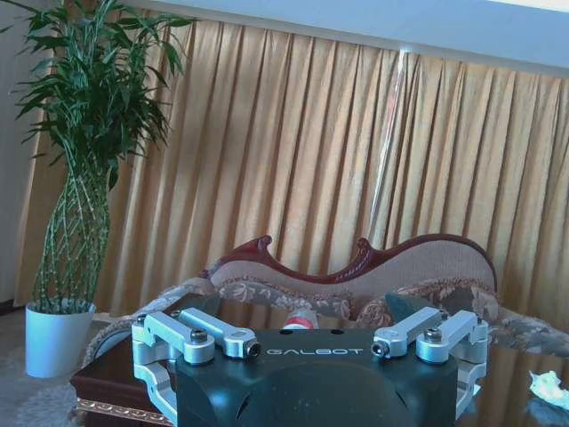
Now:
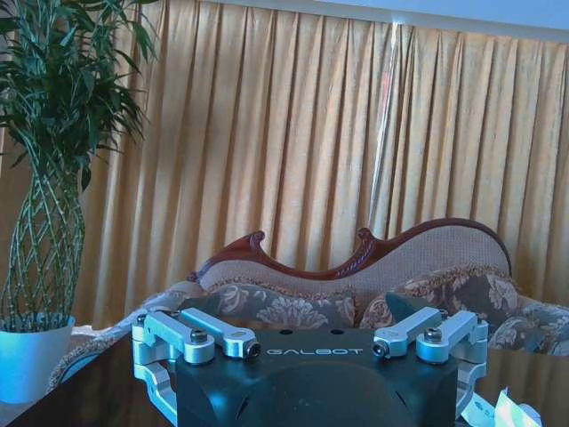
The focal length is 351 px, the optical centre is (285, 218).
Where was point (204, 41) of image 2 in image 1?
[225, 59]
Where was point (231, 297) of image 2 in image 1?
[239, 293]
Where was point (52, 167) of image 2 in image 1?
[86, 168]
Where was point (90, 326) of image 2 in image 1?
[108, 314]
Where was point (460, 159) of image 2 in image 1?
[456, 179]
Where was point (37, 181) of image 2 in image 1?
[72, 180]
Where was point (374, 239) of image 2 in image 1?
[372, 249]
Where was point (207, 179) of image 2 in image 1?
[221, 185]
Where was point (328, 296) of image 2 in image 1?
[326, 298]
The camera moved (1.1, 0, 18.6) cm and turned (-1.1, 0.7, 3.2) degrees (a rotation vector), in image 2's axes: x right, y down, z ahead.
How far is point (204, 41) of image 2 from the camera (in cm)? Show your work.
In image 1: (225, 59)
Lens distortion: small
Corrected for the turn = (225, 59) rotated by (1.1, -0.7, -3.2) degrees = (211, 54)
Disparity in y = 54 − 41 = 13 px
Pixels from centre = 54 − 218 = -164 px
Depth = (focal length × move down − pixels from centre × move ahead) / disparity = (351 × 0 − (-164) × 18.6) / 13 = (0 − (-3050.4)) / 13 = 3050.4 / 13 = 234.6 cm
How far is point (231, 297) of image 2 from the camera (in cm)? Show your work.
In image 1: (239, 293)
Lens distortion: small
Corrected for the turn = (239, 293) rotated by (1.1, -0.7, -3.2) degrees = (239, 289)
Disparity in x = 239 − 231 = 8 px, too small to triangulate
Depth ≈ 154.9 cm
